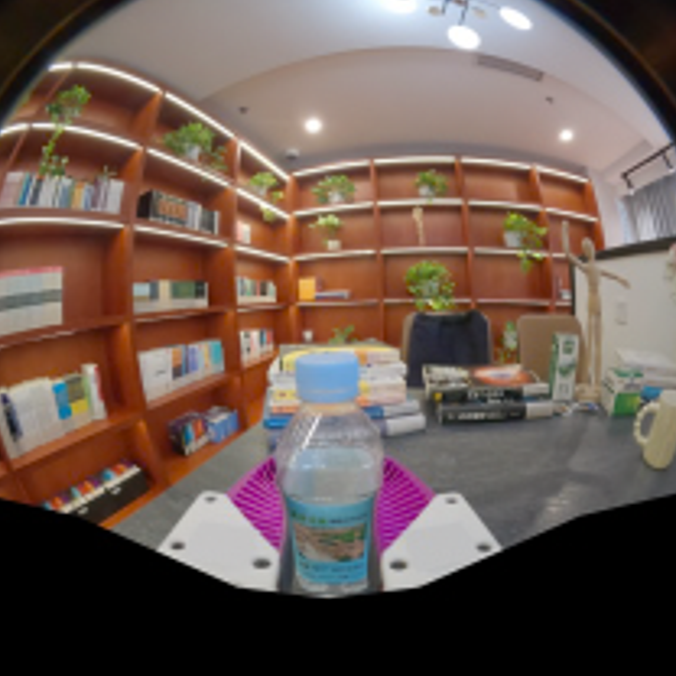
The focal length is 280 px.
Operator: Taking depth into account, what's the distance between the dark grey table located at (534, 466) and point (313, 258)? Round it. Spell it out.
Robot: two hundred fifty-six centimetres
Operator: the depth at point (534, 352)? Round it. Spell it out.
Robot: ninety-three centimetres
